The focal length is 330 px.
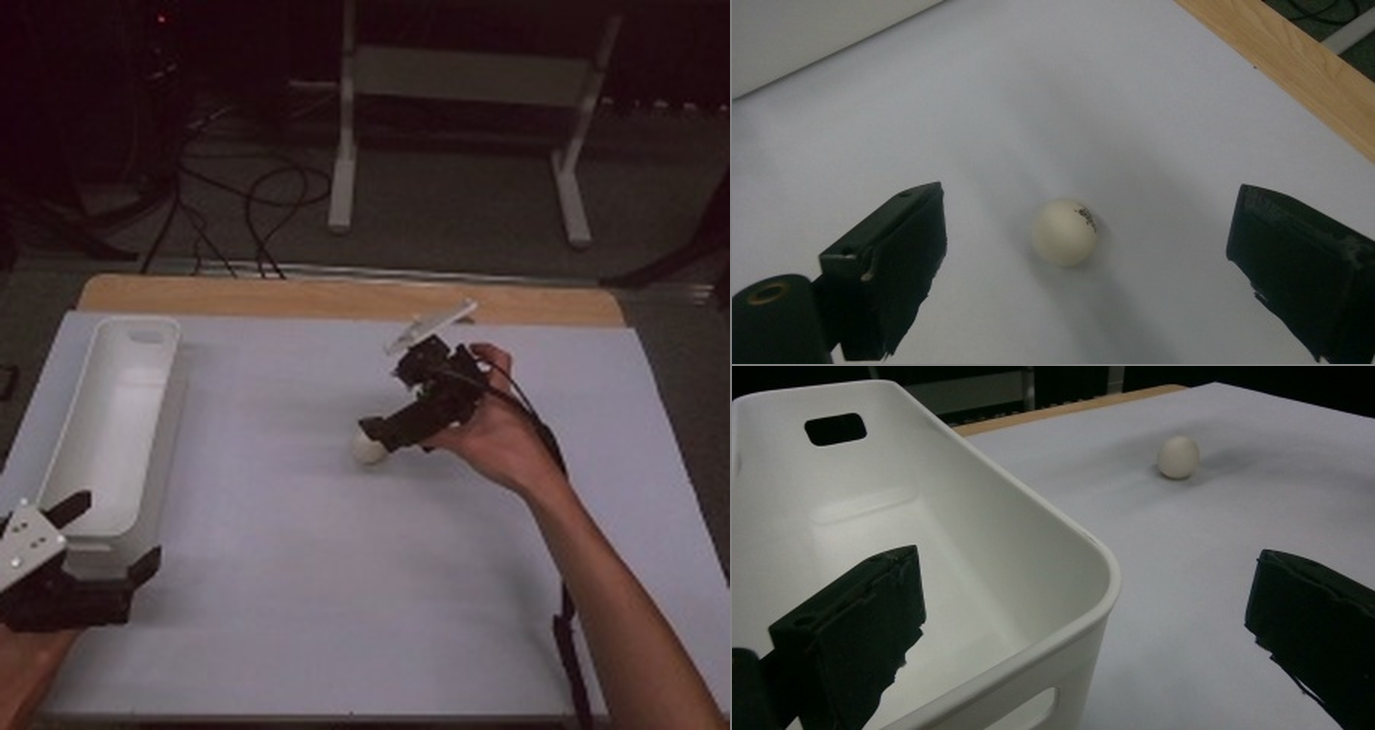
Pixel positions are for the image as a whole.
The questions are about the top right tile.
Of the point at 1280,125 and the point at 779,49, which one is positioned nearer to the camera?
the point at 779,49

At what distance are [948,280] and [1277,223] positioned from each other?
0.187 metres

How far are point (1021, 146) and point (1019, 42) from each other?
0.100 m

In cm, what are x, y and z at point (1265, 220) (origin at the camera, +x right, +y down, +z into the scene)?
(4.9, 0.9, 7.6)

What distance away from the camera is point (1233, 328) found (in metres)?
0.204

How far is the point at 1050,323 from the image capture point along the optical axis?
0.202 m

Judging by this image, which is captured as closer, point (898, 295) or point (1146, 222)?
point (898, 295)

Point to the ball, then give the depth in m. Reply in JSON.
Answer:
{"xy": [1063, 231], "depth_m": 0.183}

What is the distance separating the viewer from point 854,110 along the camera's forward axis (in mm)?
251

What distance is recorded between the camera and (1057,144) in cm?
24.6

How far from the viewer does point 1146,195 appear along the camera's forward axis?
23.4cm

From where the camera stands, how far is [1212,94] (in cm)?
26.9

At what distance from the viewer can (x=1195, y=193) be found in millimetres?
236

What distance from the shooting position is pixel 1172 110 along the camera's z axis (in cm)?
26.2

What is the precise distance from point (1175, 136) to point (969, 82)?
16.7 cm

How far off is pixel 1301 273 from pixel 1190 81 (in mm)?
238

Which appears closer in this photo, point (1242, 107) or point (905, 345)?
point (905, 345)

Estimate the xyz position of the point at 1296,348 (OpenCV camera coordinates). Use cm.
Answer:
(15.0, 10.3, 20.1)
